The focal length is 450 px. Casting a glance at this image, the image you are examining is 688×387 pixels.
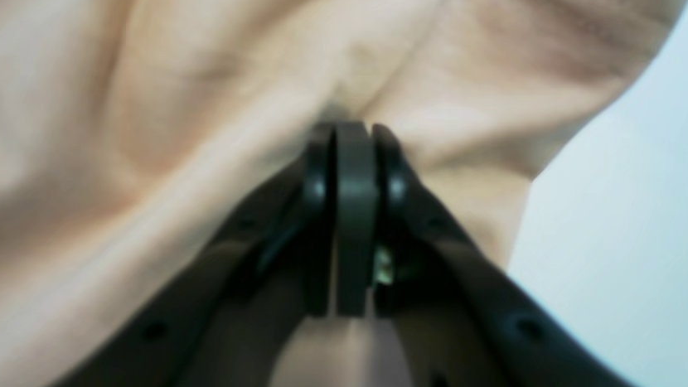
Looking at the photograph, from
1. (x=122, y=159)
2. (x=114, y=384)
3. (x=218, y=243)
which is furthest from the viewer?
(x=122, y=159)

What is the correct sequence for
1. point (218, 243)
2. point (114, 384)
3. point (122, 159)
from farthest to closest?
point (122, 159), point (218, 243), point (114, 384)

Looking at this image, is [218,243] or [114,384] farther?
[218,243]

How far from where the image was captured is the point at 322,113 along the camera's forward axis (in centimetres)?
12.5

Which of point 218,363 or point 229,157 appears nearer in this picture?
point 218,363

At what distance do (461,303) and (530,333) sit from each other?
1.1 cm

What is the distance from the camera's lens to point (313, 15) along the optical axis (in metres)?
0.12

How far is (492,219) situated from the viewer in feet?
0.46

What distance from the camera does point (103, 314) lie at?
4.36 inches

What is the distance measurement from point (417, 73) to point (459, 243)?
71 millimetres

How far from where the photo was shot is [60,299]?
4.31 inches

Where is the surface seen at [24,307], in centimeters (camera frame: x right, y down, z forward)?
(-7.7, 2.7, 10.9)

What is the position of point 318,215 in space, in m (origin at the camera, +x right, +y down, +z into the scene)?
(-0.005, 0.004, 0.092)

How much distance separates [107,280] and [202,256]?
49 mm

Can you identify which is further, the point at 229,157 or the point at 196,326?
the point at 229,157

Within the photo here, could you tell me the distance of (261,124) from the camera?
120 millimetres

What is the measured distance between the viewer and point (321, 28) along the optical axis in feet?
0.41

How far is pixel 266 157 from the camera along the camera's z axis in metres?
0.12

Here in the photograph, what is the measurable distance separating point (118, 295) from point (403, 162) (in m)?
0.08

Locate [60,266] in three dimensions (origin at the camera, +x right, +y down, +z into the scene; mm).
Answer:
(-70, 18, 111)

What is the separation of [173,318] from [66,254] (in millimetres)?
65

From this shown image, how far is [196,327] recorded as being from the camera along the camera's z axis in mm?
63
